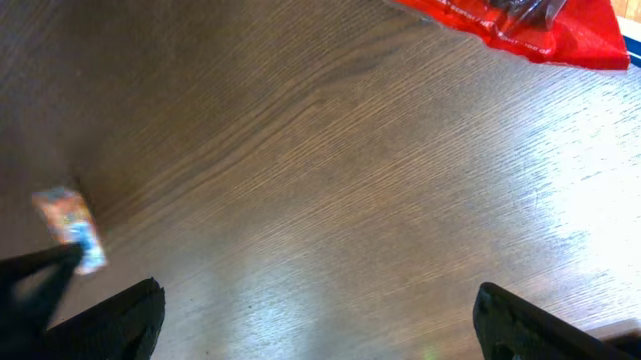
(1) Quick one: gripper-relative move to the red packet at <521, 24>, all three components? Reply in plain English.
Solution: Move 9.1 cm to the right, 7.4 cm up and 9.0 cm forward.
